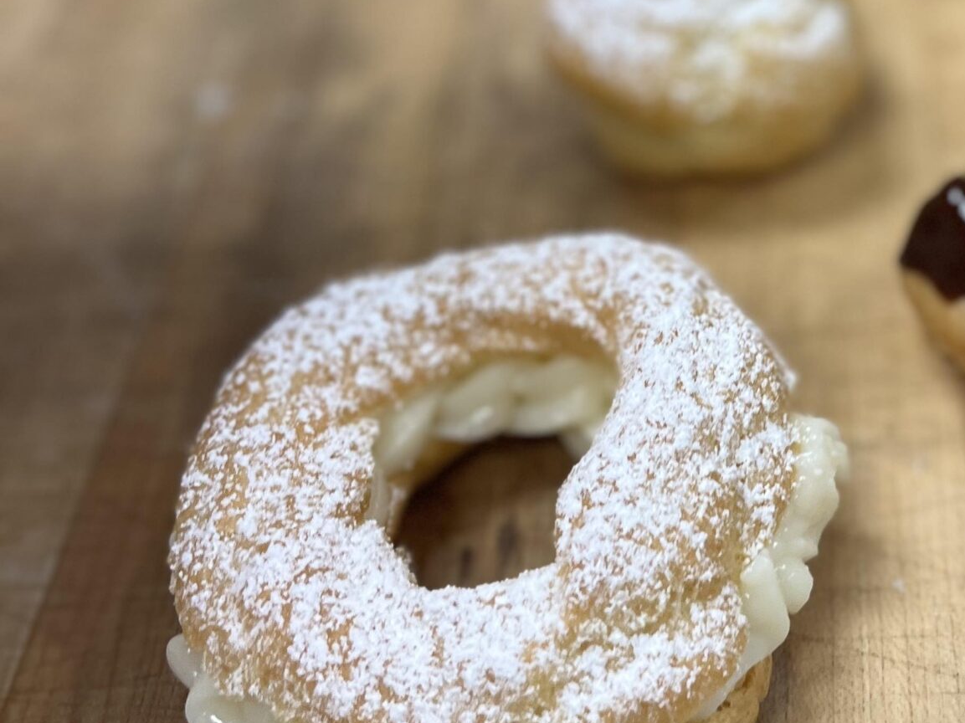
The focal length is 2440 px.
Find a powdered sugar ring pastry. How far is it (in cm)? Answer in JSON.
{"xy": [536, 639], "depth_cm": 32.6}
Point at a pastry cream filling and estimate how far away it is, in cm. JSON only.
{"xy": [392, 479], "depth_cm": 36.9}
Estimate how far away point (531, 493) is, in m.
0.380
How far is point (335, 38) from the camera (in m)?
0.474
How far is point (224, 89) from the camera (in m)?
0.462
